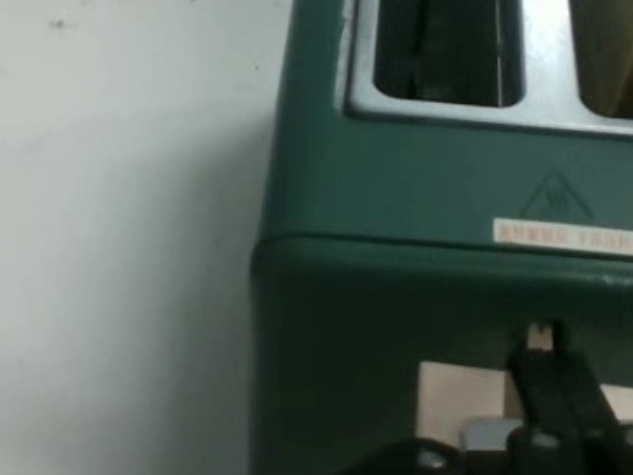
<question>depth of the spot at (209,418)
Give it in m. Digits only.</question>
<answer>0.371</answer>
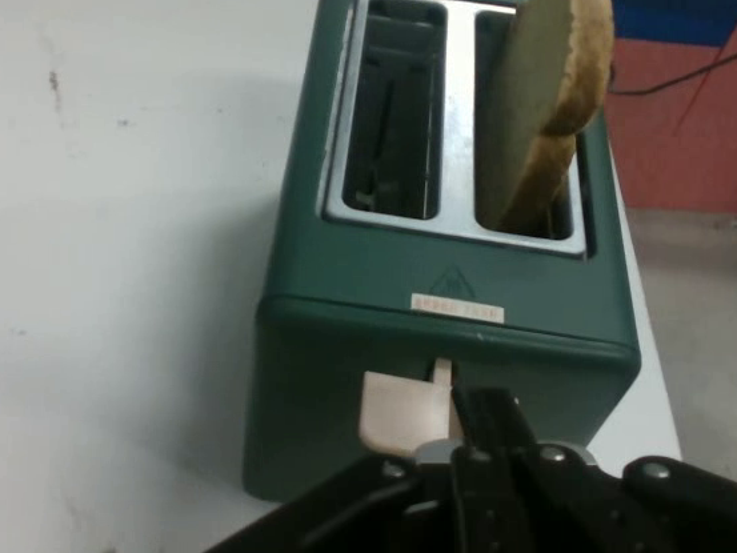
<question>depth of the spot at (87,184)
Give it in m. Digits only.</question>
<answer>0.491</answer>
